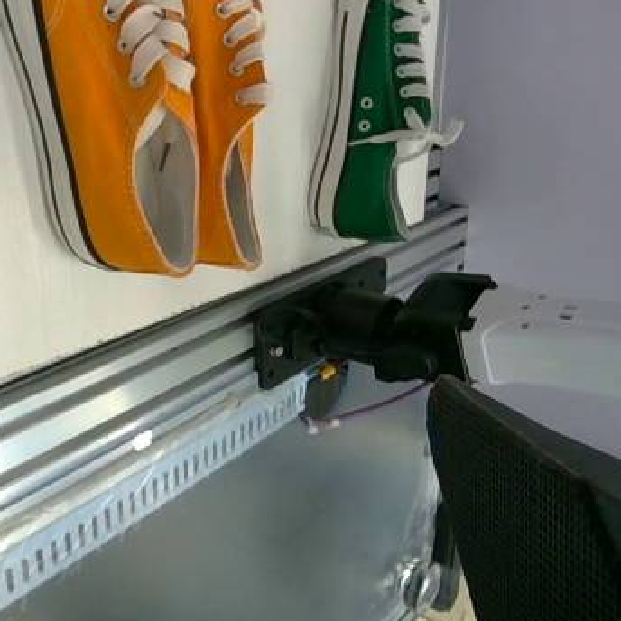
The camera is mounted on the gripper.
Prompt: Are the parallel jaws to the left of the green shoe? True or false?
Response: true

Prompt: After a forward step of 20 centimeters, would the gripper's fingertips sit short of the green shoe? True or false?
Response: true

